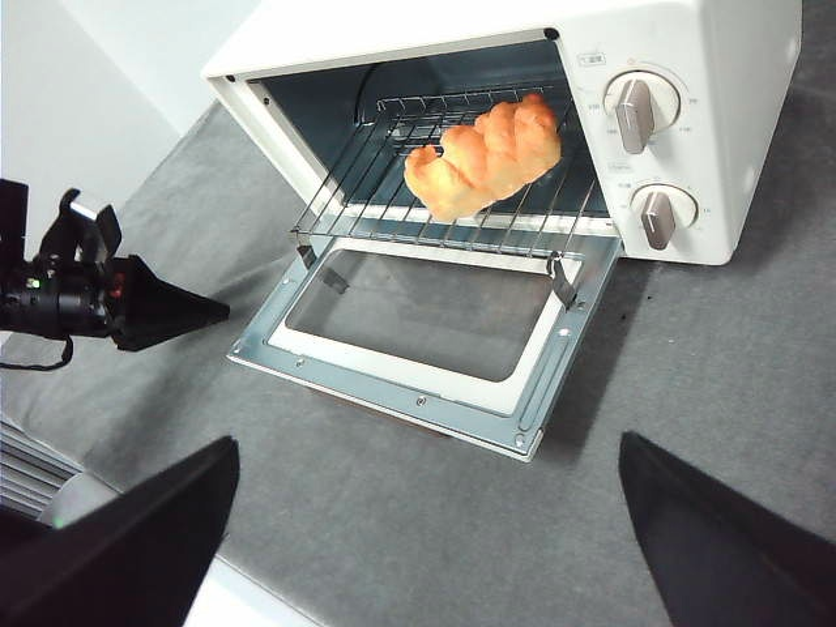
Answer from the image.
Tell me how wide the lumpy golden bread at [494, 156] is. Round it.
Answer: 5 centimeters
Please compare the lumpy golden bread at [494, 156] and the rack and say which is nearer to the camera.
Answer: the lumpy golden bread
So how far away from us is the oven in this picture? Round it.
Answer: 49 centimeters
Check the length of the lumpy golden bread at [494, 156]. Round it.
Answer: 10 centimeters
